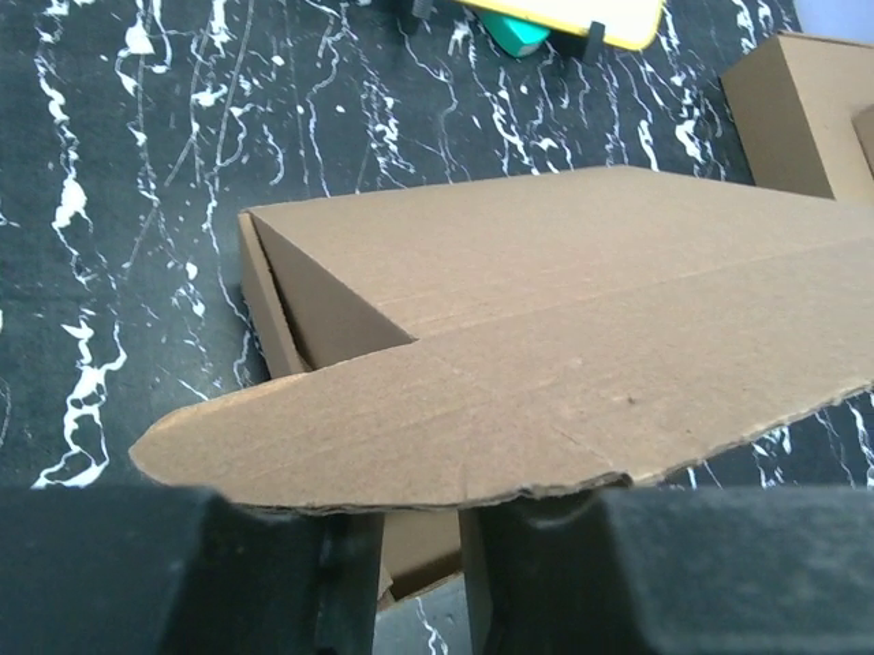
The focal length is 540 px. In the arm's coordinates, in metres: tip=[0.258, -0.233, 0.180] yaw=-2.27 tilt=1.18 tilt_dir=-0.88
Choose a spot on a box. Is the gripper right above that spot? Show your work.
Box: at (544, 335)
Where the gripper would land: (420, 399)
Offset right in the image ≈ 0.007 m
Offset up in the image ≈ 0.007 m
Image right, in the arm's axes = (cos(yaw), sin(yaw)) = (cos(-2.27), sin(-2.27)) = (-0.644, -0.765)
Image up, in the arm's axes = (-sin(yaw), cos(yaw)) = (0.765, -0.644)
Move = offset right · image right + offset up · image up = 0.007 · (-0.644, -0.765) + 0.007 · (0.765, -0.644) = (0.001, -0.010) m
New position = tip + move = (0.258, -0.233) + (0.001, -0.010) = (0.259, -0.243) m
Distance to move = √(0.001² + (-0.010)²) = 0.010 m
Lined up (within 0.02 m)? 0.010 < 0.02, so yes
